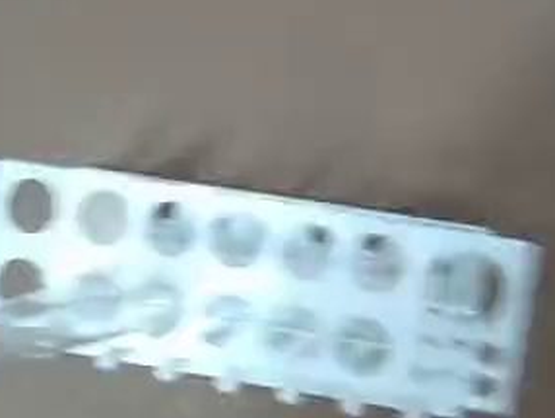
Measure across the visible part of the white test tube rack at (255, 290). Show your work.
True size ≈ 8.0 cm
Opposite edges: (237, 387), (268, 195)
Size in pixels = √((268 − 237)² + (387 − 195)²) = 194 px
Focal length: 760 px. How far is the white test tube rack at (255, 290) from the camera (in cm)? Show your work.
Distance from the camera = focal length × true size / size in pixels = 760 × 8.0 / 194 = 31.3 cm
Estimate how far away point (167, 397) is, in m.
0.414
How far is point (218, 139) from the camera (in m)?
0.409
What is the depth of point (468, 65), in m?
0.396
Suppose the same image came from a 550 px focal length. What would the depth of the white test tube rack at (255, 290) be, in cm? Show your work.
Distance from the camera = focal length × true size / size in pixels = 550 × 8.0 / 194 = 22.7 cm
